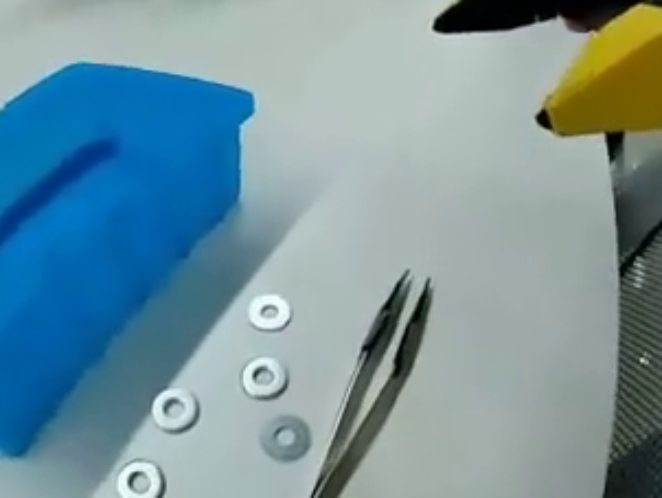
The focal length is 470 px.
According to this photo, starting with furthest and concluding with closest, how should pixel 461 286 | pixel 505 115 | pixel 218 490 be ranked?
1. pixel 505 115
2. pixel 461 286
3. pixel 218 490

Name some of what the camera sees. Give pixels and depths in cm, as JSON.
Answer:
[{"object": "blue container", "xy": [27, 246], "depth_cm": 18.3}]

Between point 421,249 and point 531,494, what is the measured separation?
0.115m

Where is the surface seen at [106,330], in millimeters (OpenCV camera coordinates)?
(-80, 28, 150)

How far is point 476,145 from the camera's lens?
0.904 feet

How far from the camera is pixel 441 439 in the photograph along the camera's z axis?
145mm

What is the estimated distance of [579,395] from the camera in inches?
6.30

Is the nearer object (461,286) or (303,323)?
(303,323)

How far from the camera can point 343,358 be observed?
0.164 metres

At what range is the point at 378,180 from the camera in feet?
0.785

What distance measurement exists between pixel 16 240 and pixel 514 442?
0.763 feet

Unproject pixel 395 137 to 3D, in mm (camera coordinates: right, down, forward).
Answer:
(39, -67, 271)

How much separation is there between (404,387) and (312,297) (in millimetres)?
51

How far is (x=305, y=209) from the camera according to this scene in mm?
219

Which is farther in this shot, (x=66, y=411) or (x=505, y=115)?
(x=505, y=115)

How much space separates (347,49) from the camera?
366mm

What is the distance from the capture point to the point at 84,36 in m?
0.381

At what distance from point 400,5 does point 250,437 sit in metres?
0.499
